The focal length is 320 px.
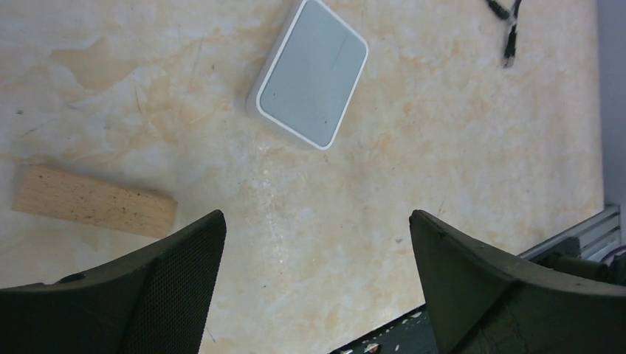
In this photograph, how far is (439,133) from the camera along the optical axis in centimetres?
35.1

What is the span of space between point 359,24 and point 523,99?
0.297 m

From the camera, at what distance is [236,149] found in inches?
9.15

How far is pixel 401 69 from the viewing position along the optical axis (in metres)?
0.319

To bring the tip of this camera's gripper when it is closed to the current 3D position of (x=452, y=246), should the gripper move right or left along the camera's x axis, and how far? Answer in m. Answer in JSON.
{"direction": "right", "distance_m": 0.044}

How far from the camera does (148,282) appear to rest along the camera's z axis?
80 millimetres

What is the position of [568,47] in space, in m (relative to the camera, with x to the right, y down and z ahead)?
(0.414, -0.214, 0.521)

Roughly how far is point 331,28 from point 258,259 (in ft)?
0.614

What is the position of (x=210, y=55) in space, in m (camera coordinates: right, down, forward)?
(-0.075, -0.085, 0.222)

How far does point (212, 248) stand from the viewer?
0.130 metres

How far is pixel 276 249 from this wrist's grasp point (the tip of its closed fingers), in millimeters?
113

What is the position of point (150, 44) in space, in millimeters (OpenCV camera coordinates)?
(-107, -85, 202)

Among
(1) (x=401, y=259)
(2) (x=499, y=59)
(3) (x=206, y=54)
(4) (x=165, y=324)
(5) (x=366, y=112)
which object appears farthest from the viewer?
(2) (x=499, y=59)

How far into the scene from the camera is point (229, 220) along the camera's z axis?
0.756 ft

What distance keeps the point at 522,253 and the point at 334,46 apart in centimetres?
40.6

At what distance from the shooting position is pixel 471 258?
0.091m

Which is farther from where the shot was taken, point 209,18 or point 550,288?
point 209,18

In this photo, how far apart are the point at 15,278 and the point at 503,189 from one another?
1.576 ft

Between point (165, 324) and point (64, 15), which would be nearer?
point (165, 324)

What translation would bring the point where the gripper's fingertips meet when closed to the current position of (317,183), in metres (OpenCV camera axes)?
(0.000, -0.014, 0.120)

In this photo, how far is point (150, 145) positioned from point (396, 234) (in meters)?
0.231

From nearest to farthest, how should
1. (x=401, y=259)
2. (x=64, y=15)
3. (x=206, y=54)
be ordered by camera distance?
(x=64, y=15) → (x=206, y=54) → (x=401, y=259)

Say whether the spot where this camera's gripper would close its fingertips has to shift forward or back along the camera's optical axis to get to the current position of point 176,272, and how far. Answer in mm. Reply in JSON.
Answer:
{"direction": "back", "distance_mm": 53}

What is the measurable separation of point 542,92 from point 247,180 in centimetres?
47.3

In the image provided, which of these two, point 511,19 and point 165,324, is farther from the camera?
point 511,19

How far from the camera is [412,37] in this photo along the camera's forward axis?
326 mm

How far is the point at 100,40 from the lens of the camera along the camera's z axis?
0.616 feet
